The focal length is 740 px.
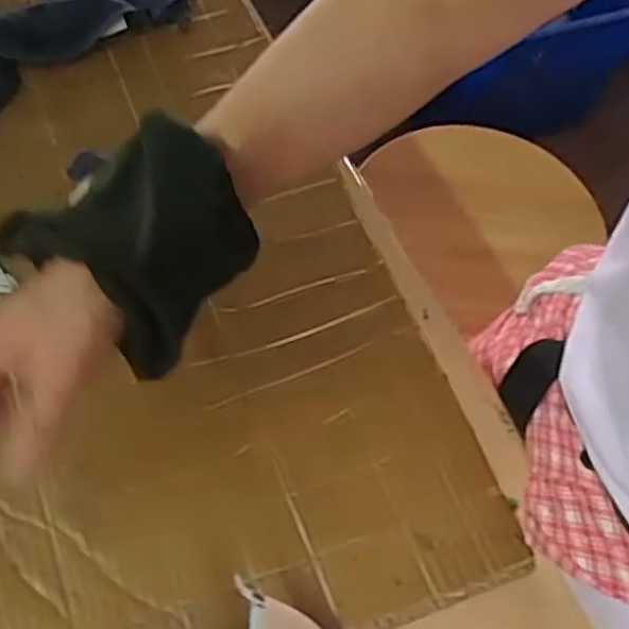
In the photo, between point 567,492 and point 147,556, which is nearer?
point 567,492

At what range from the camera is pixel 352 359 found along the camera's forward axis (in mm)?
523

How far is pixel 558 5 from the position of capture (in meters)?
0.353

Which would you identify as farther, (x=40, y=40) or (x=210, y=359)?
(x=40, y=40)

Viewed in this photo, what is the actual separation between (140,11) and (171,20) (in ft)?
0.089

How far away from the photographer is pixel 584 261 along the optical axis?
1.737 ft

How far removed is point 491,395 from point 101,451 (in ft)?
0.887

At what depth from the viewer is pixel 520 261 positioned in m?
0.813

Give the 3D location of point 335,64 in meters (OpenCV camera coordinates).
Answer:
(0.009, -0.122, 0.374)

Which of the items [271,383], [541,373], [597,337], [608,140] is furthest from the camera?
[608,140]

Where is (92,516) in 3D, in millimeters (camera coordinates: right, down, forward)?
(-141, 129, 454)

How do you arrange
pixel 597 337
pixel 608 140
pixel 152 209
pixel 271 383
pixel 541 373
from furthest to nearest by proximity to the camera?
pixel 608 140 → pixel 271 383 → pixel 541 373 → pixel 597 337 → pixel 152 209

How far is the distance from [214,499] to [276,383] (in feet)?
0.304

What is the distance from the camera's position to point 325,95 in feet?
1.252

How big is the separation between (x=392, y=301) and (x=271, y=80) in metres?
0.213

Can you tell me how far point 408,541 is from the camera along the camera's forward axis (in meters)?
0.465

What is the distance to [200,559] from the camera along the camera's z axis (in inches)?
17.77

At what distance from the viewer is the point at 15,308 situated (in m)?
0.338

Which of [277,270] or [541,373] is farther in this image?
[277,270]

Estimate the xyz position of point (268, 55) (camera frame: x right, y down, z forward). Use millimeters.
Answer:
(-24, -130, 383)

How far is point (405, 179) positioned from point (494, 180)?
112mm

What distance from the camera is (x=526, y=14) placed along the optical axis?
1.177 ft

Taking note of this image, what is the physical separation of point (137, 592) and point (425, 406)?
0.740 ft
